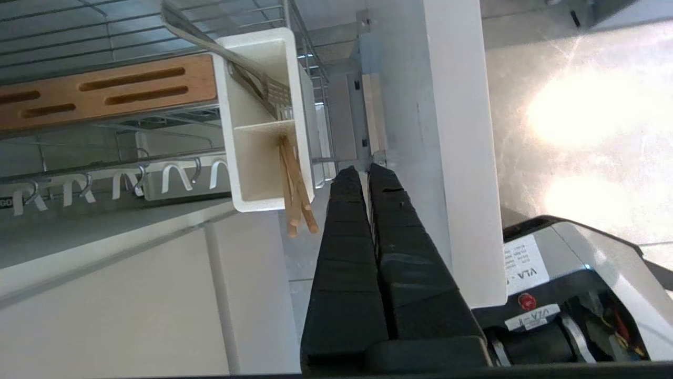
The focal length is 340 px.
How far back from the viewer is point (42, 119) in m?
0.344

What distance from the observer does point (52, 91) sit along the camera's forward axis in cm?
33.8

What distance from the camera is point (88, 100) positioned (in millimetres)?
339
